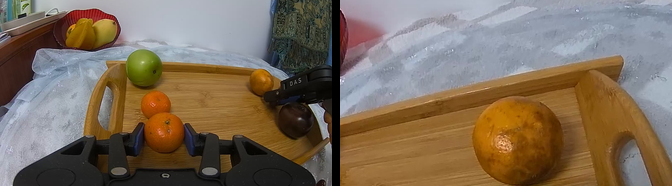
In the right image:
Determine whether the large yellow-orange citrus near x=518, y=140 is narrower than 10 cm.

Yes.

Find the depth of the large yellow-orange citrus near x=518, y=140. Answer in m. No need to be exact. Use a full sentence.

The large yellow-orange citrus near x=518, y=140 sits 0.16 m from the camera.

